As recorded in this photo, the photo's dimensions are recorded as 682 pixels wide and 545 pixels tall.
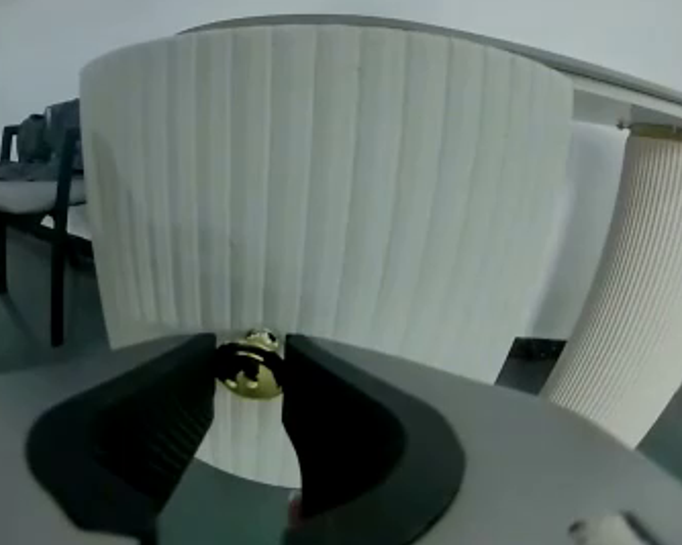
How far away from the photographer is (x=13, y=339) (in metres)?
0.60

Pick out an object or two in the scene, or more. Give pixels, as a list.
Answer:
- small gold knob (248, 366)

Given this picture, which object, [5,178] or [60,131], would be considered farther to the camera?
[60,131]

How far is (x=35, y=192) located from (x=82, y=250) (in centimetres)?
55.7

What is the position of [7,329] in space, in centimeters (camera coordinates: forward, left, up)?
(61.0, 95.3, -25.5)

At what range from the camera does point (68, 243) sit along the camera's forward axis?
0.98 m

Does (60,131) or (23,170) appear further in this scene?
(60,131)

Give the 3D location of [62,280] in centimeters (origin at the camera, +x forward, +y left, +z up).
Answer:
(60.8, 70.4, -6.8)

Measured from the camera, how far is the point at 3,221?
0.64 m

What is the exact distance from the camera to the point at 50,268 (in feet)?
2.87

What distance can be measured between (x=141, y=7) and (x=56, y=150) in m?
0.59

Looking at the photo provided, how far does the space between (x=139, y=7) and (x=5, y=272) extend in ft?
3.52

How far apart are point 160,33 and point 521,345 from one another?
1.48 metres

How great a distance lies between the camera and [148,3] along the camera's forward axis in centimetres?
59.3

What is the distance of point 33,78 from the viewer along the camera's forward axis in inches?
27.89

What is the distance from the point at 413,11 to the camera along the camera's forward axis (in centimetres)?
60.2

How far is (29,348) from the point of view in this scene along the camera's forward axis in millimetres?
604
